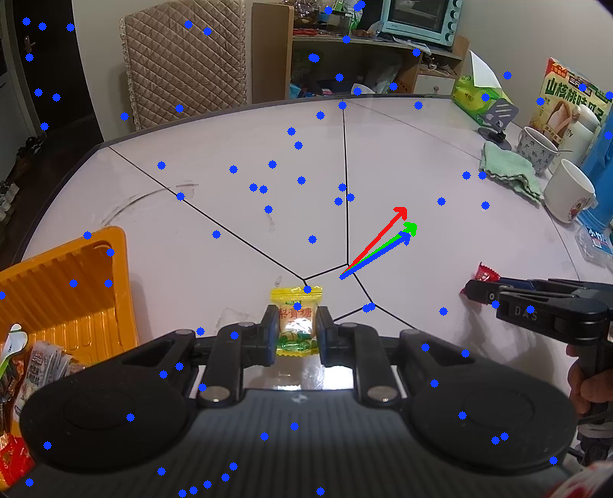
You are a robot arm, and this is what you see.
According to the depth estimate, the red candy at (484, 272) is 24.1 cm from the camera.
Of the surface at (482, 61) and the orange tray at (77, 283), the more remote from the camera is the surface at (482, 61).
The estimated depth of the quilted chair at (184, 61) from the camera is 78.0 cm.
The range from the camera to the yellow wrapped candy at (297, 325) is 14.7 cm.
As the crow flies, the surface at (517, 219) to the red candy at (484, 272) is 16.7 cm.
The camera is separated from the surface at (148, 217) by 28.1 cm.
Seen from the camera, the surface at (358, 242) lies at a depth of 27.7 cm.
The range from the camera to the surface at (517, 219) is 32.5 cm.
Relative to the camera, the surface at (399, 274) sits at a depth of 25.6 cm.
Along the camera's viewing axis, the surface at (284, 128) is 41.1 cm out.
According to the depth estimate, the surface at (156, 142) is 37.9 cm from the camera.
